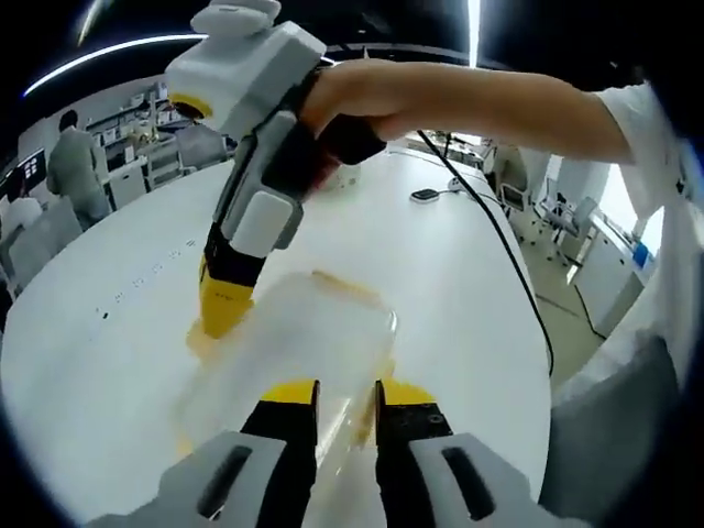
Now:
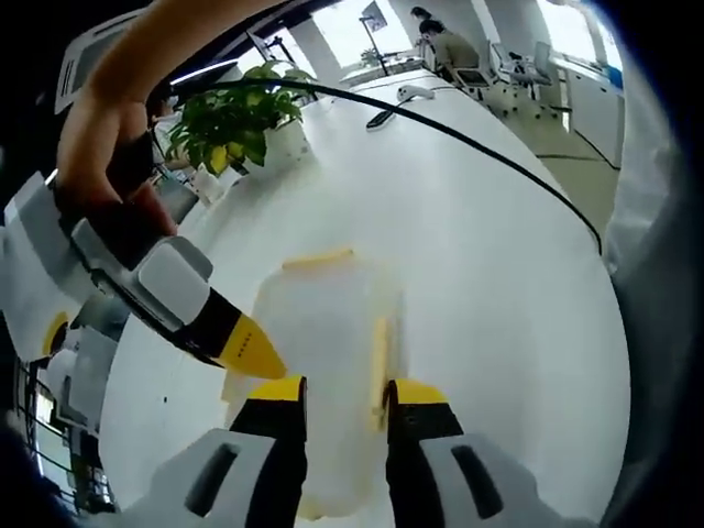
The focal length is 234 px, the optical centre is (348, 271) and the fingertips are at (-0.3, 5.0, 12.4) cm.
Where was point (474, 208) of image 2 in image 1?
[471, 307]
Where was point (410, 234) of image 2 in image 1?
[414, 302]
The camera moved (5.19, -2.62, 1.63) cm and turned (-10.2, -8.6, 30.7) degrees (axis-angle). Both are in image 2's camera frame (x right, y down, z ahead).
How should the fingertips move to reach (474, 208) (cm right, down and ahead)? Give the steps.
Same point in image 1: (471, 307)
Lens distortion: large, but it has little effect on this depth
With the camera's turn undone = (471, 307) rotated by (10.2, 8.6, -30.7) degrees = (511, 183)
Parallax in x = 511 − 474 = 37 px
Pixels from centre = 511 − 348 = 163 px
Depth = (focal length × move right − pixels from centre × move ahead) ÷ parallax = (234 × 5.19 − 163 × 1.63) ÷ 37 = (1214.46 − 265.69) ÷ 37 = 948.77 ÷ 37 = 25.6 cm
Right of the camera ≈ 16.0 cm
Down from the camera ≈ -8.0 cm
Offset = (right, down, depth) − fingertips = (16.0, -8.0, 25.6) − (-0.3, 5.0, 12.4) = (16.3, -13.0, 13.2) cm
Between the fingers? no
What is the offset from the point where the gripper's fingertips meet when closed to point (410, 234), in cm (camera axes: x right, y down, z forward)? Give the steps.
Same point in image 1: (414, 302)
Lens distortion: small
With the camera's turn undone = (414, 302) rotated by (10.2, 8.6, -30.7) degrees = (449, 213)
Parallax in x = 449 − 410 = 39 px
Pixels from centre = 449 − 348 = 101 px
Depth = (focal length × move right − pixels from centre × move ahead) ÷ parallax = (234 × 5.19 − 101 × 1.63) ÷ 39 = (1214.46 − 164.63) ÷ 39 = 1049.83 ÷ 39 = 26.9 cm
Right of the camera ≈ 7.5 cm
Down from the camera ≈ -4.4 cm
Offset = (right, down, depth) − fingertips = (7.5, -4.4, 26.9) − (-0.3, 5.0, 12.4) = (7.8, -9.4, 14.5) cm
Between the fingers? no
